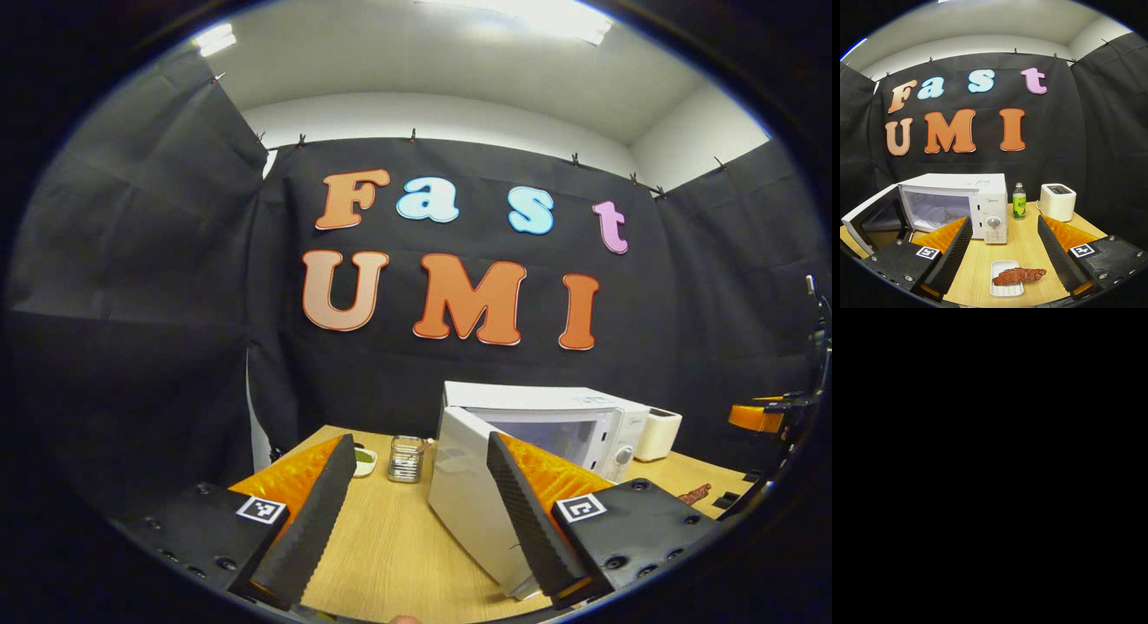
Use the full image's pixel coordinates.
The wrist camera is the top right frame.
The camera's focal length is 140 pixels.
What's the camera depth reading for the green bottle located at [1019, 207]? Roughly is fine. Spell it out. fifty-five centimetres
Looking at this photo, what's the depth of the surface at [887, 152]? Roughly is fine. Spell it out. seventy-nine centimetres
How far off is the counter located at [1023, 244] from whoever took this picture? Roughly is fine. Spell it out. thirty-six centimetres
How far from the camera would you say the white toaster located at [1057, 202] is? Roughly is fine. Spell it out. forty-six centimetres
Depth estimate for the surface at [1000, 221], please. Roughly is fine. Spell it out. thirty-six centimetres
If I drew a straight line from the green bottle located at [1019, 207] to the white toaster located at [1057, 202], how long would it be? Roughly is fine. Spell it out. seventeen centimetres
What distance is the surface at [1028, 225] from the camera at? Roughly is fine. Spell it out. forty-nine centimetres
